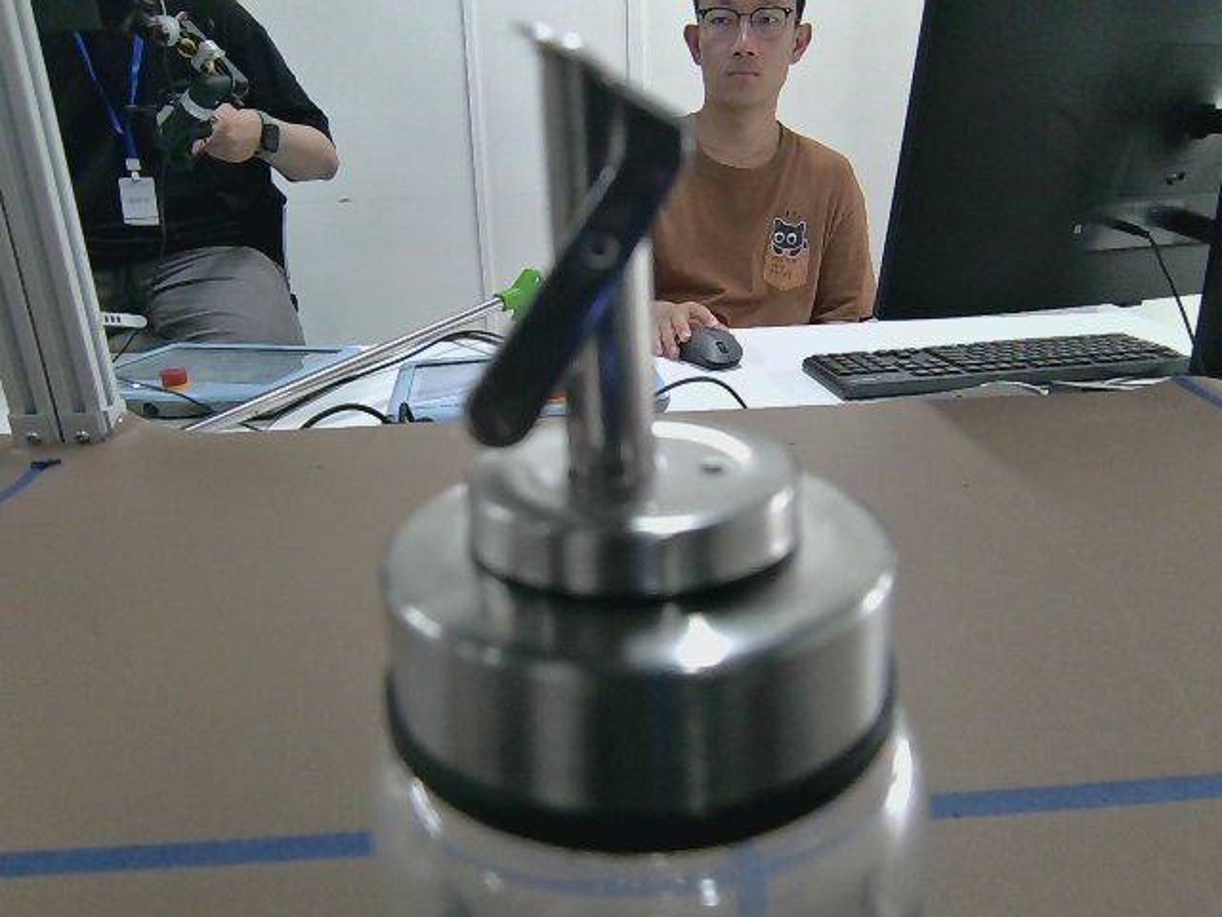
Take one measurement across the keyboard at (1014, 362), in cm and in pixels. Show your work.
Real size: about 45.1 cm
Edges: (815, 377), (1177, 351)
Apparent size = sqrt((1177 - 815)^2 + (377 - 351)^2) = 363 px
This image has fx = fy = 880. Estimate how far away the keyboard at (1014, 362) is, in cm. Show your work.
Depth = focal length * real size / apparent size = 880 * 45.1 / 363 = 109.3 cm
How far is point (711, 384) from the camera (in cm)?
103.8
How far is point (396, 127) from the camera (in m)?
2.333
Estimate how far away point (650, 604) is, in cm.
8.7
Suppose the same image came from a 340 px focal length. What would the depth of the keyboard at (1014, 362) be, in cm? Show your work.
Depth = focal length * real size / apparent size = 340 * 45.1 / 363 = 42.2 cm
